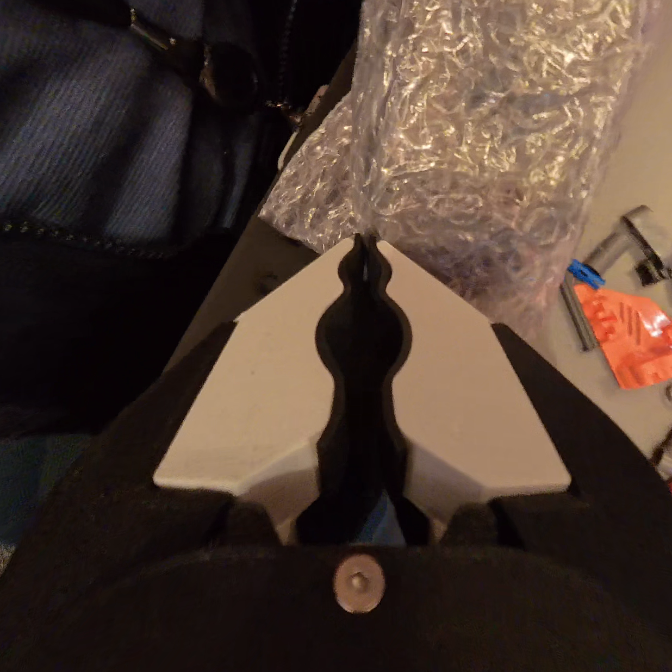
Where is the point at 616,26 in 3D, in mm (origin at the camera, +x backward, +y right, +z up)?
(-93, 69, 76)

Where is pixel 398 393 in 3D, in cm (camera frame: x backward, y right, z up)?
(-7.9, 1.2, -0.9)

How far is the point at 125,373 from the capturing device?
228 mm

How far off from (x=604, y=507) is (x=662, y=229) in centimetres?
13.0

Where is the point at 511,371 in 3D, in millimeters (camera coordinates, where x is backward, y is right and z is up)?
(-82, 34, -6)

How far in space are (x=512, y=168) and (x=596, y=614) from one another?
3.75 inches

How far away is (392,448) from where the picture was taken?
0.078m

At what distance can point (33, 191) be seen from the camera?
0.498 feet

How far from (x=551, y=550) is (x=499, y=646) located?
15 mm

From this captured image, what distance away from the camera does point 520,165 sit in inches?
4.18

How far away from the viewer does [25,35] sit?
5.32 inches

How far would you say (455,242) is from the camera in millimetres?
123

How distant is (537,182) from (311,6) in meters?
0.166

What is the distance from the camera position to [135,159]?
173 mm

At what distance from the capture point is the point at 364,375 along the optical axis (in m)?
0.160

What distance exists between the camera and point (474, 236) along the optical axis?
0.414 feet
